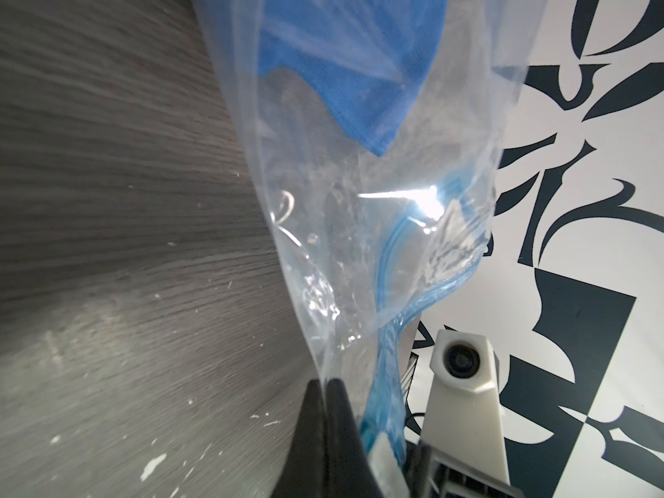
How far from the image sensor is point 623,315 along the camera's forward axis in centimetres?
47.0

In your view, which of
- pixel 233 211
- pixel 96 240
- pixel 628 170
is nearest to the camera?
pixel 96 240

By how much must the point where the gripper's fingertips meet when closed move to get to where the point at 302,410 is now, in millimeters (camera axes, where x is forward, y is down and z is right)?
(-17, -5, -4)

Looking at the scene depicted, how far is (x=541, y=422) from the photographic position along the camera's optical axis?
538mm

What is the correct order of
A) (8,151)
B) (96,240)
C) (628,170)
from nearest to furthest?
(8,151)
(96,240)
(628,170)

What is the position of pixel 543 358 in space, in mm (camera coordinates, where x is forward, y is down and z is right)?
(530, 186, 383)

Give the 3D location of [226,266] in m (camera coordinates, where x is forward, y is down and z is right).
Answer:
(0.128, 0.007, -0.049)

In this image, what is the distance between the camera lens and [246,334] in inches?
6.04

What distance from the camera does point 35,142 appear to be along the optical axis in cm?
6.7

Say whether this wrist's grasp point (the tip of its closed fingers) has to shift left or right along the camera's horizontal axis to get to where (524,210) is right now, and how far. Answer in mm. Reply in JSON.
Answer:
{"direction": "right", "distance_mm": 359}

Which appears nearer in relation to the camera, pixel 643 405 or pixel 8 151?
pixel 8 151

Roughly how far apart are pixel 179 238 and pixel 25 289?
0.043 metres

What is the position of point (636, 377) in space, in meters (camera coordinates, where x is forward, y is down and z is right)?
(0.467, 0.191, 0.479)

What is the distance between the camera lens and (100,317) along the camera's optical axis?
0.090 meters

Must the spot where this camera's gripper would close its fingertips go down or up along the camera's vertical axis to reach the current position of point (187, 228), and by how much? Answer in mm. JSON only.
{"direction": "up", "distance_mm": 55}

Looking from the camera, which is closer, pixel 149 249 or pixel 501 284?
pixel 149 249

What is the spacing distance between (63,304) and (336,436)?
3.43 inches

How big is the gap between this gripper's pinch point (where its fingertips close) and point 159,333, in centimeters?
6.8

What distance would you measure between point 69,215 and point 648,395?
0.720m

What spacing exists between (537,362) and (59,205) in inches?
26.69

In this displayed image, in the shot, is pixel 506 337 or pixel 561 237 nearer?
pixel 561 237

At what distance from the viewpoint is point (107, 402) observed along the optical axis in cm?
10.0

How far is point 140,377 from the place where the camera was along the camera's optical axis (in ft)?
0.354

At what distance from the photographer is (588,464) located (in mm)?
508

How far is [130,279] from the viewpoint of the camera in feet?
0.311

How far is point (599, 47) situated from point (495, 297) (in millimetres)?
425

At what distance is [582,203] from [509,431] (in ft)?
1.376
